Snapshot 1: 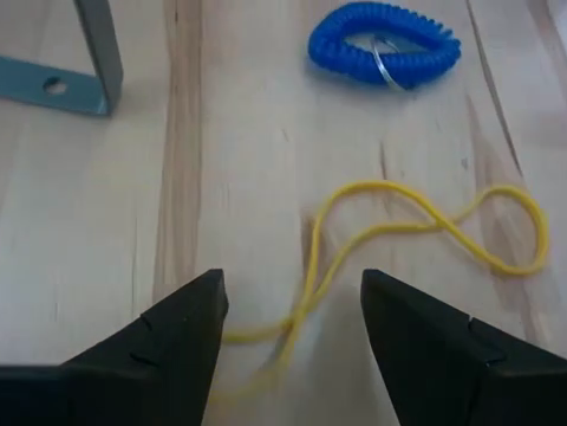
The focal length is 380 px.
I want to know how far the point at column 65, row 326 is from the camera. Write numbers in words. Nine centimetres.
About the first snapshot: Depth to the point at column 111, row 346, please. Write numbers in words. Six centimetres.
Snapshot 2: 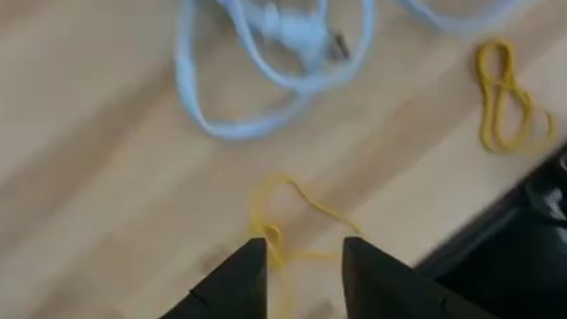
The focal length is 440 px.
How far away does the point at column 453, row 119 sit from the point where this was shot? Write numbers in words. Twenty-six centimetres.
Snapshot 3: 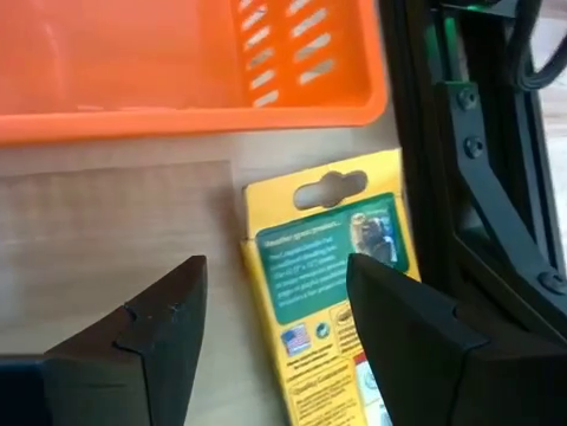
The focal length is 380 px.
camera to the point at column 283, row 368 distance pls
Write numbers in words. Thirteen centimetres.
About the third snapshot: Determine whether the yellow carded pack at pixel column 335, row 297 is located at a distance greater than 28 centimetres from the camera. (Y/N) N.
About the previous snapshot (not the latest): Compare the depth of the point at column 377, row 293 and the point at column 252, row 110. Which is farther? The point at column 252, row 110.
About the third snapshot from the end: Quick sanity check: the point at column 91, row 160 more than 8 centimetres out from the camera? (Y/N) Y.
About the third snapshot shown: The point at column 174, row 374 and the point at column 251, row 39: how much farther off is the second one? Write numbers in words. Six centimetres.
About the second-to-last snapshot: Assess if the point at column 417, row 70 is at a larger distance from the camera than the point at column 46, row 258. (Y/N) Y.
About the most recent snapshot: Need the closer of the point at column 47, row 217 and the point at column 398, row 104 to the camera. The point at column 47, row 217.
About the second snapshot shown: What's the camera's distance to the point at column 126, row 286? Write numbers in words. Twenty-two centimetres.
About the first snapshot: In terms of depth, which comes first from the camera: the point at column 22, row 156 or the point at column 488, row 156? The point at column 22, row 156.
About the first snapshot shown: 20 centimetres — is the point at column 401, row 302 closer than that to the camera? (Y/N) Y.
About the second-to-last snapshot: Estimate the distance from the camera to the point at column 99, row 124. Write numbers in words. Nineteen centimetres.
